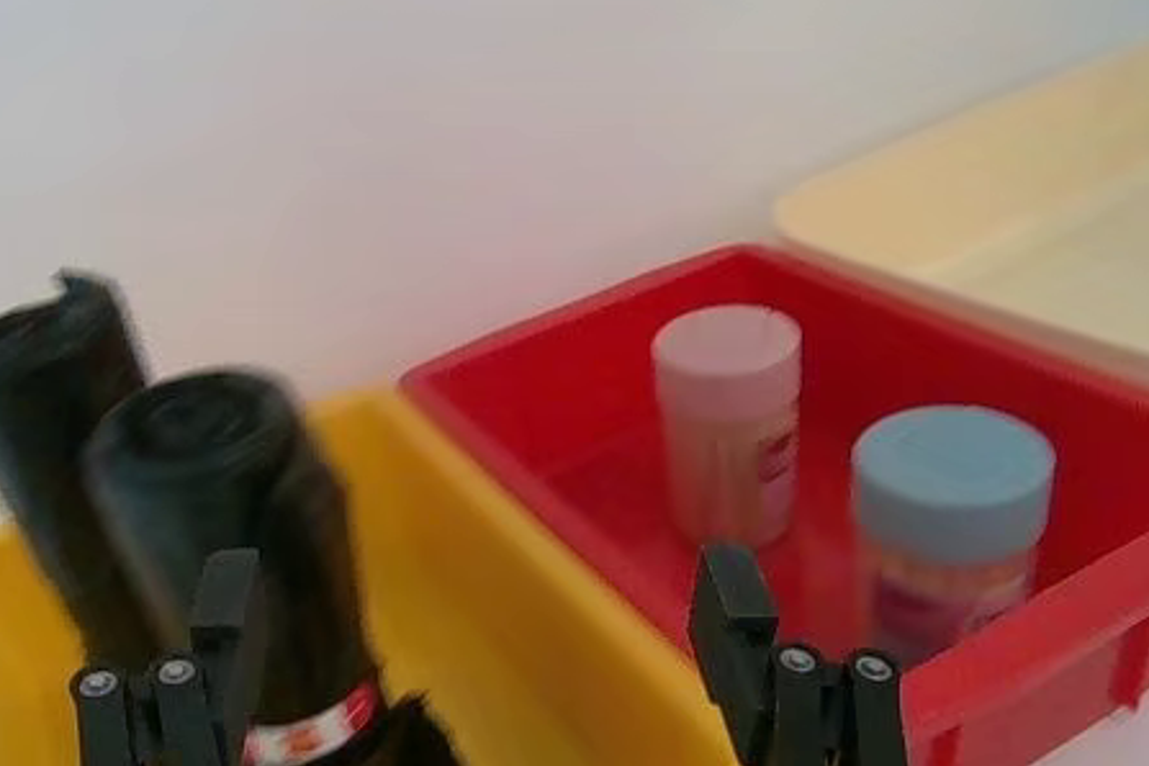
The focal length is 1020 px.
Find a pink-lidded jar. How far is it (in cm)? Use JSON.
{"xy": [731, 356], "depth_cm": 31.7}
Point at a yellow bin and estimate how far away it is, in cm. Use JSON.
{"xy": [553, 682], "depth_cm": 29.9}
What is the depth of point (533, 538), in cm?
29.2
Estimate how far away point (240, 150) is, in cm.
40.7
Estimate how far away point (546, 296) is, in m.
0.506
